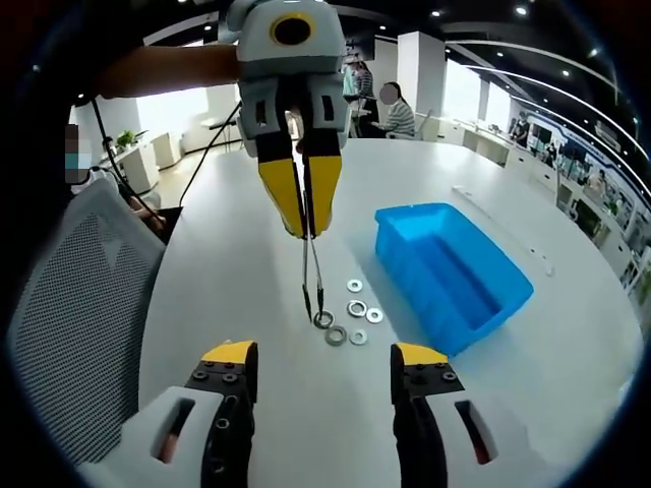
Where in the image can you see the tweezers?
(320, 297)

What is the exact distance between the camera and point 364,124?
6.863 ft

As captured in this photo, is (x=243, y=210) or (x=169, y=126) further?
(x=169, y=126)

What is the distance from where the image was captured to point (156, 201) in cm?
76.8

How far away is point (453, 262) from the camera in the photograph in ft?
0.789

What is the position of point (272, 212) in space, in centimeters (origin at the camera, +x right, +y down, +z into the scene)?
(-8.5, -5.6, 32.4)

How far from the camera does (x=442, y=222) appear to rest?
264 mm

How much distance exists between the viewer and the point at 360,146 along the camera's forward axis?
0.638 metres

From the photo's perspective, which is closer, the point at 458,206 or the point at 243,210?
the point at 243,210

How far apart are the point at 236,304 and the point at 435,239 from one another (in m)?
0.263

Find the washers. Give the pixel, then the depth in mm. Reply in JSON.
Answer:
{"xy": [351, 310], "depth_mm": 195}

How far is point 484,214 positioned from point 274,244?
398mm

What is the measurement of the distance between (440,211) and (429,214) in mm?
20

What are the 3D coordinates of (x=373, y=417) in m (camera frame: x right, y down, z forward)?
(0.035, 0.125, 0.120)

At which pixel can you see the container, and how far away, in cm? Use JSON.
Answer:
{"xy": [406, 262], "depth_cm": 19.3}

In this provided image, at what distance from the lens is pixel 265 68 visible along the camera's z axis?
11.1 centimetres

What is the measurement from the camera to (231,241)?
27.1cm

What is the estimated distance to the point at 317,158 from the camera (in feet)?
0.392

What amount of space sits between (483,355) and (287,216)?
0.700 feet

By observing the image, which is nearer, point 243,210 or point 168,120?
point 243,210
